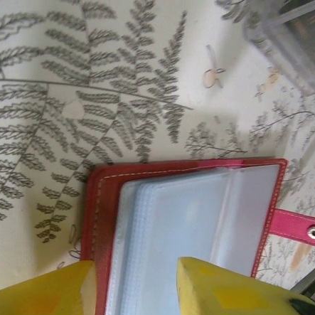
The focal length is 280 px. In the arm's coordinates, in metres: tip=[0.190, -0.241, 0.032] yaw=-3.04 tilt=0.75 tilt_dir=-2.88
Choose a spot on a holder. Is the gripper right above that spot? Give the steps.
Holder: pixel (186, 214)
Spot straight below the gripper: (122, 262)
Gap right in the picture ≈ 0.034 m
Gap up in the picture ≈ 0.007 m
Picture right, in the arm's axes = (cos(yaw), sin(yaw)) = (cos(-3.04), sin(-3.04)) = (-0.995, -0.101)
Picture up, in the arm's axes = (-sin(yaw), cos(yaw)) = (0.101, -0.995)
Move = gap right × picture right + gap up × picture up = 0.034 × (-0.995, -0.101) + 0.007 × (0.101, -0.995) = (-0.033, -0.010) m
Goal = tip + move = (0.190, -0.241) + (-0.033, -0.010) = (0.157, -0.251) m
Distance to move = √((-0.033)² + (-0.010)²) = 0.034 m
Lined up (within 0.02 m)? 0.034 ≥ 0.02, so no
